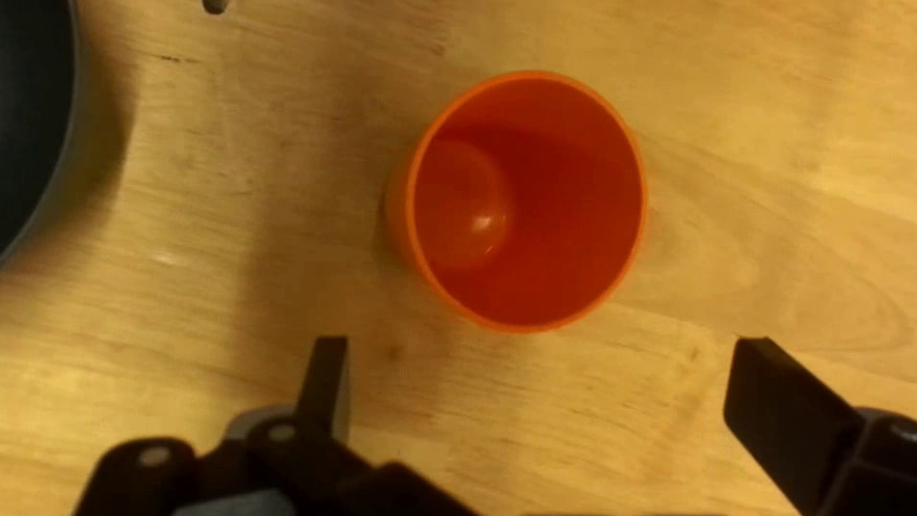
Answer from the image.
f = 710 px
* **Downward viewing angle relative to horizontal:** 73 deg
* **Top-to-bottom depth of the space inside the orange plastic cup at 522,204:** 89 mm
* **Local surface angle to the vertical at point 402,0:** 90 deg
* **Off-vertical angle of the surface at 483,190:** 89 deg
